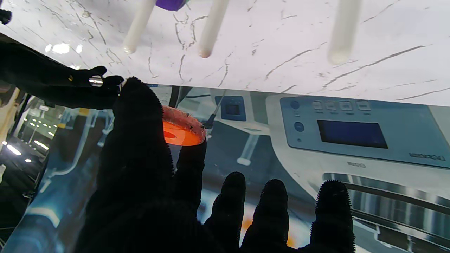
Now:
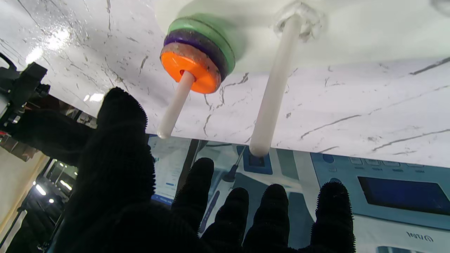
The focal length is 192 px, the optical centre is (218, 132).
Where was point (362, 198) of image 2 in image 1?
[317, 137]
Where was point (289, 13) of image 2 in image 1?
out of view
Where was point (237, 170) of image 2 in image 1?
[215, 119]
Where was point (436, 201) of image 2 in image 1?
[374, 138]
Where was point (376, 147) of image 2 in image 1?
[326, 83]
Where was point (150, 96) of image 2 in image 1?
[122, 34]
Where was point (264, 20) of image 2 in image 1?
out of view
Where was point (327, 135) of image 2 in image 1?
[287, 73]
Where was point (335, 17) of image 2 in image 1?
out of view
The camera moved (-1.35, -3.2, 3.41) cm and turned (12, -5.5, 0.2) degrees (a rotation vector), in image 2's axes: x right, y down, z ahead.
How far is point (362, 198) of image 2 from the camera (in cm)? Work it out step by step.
Match in image 1: (317, 137)
Lens distortion: small
Without the rotation = (317, 137) rotated by (-12, 5.5, -0.2) degrees = (345, 179)
Shift in y = 179 - 198 = -19 px
Pixels from centre = 179 - 132 = 47 px
Depth = (focal length * move down - pixels from centre * move ahead) / shift = (192 * (-3.2) - 47 * 3.41) / (-19) = (-614.4 - 160.27) / (-19) = -774.67 / (-19) = 40.8 cm
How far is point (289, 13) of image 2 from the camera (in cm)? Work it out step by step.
Match in image 1: out of view, so can't triangulate
Estimated depth ~ 11.3 cm
